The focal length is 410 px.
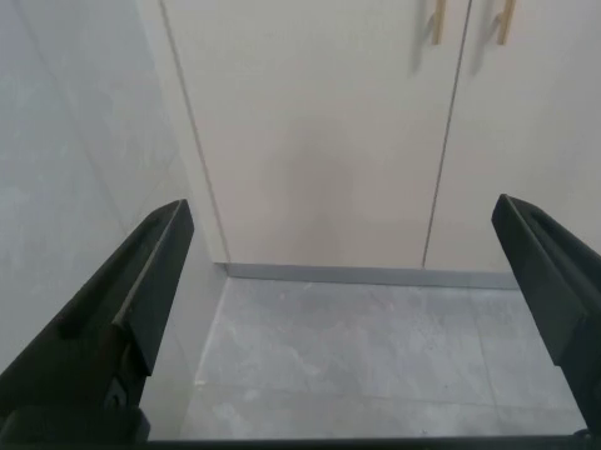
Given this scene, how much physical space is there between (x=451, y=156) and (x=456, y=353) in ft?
1.305

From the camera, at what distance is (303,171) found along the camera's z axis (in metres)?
0.693

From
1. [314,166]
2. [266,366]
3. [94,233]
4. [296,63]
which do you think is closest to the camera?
[94,233]

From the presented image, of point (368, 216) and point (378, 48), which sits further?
point (368, 216)

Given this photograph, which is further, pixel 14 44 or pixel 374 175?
pixel 374 175

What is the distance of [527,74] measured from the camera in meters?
0.553

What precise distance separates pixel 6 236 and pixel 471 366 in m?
0.765

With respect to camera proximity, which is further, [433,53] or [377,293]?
[377,293]

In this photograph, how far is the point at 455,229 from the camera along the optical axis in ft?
2.460

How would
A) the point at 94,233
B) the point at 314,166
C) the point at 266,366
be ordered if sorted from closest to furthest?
the point at 94,233 < the point at 314,166 < the point at 266,366

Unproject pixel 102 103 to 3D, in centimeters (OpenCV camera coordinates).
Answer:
(-23.4, -14.4, 48.9)

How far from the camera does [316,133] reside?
0.643 metres

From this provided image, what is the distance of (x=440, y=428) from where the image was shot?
0.693 m

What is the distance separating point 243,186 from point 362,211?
218 mm

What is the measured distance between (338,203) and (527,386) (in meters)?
0.493

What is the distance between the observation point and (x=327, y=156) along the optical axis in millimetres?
671

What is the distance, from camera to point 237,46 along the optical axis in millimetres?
565

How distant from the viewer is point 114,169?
0.519 meters

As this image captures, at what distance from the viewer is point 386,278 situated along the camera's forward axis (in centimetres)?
91.5

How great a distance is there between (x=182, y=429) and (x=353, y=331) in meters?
0.370

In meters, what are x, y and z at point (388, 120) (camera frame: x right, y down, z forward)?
(0.136, -0.160, 0.619)

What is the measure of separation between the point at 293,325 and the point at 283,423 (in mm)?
200

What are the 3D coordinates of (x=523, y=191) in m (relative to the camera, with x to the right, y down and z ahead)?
(0.384, -0.057, 0.681)
